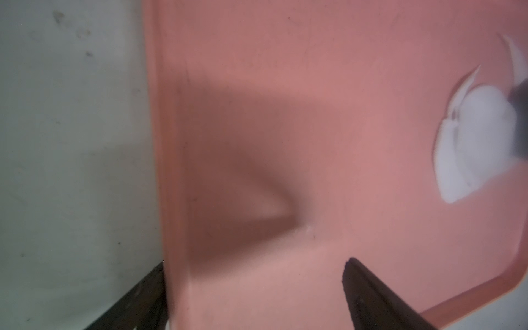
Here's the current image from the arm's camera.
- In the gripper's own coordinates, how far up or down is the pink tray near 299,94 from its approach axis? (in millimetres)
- Up by 73 millimetres.
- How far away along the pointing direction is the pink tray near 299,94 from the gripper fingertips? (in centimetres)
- 4.9 centimetres.
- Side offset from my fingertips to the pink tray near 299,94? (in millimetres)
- Right by 22 millimetres.
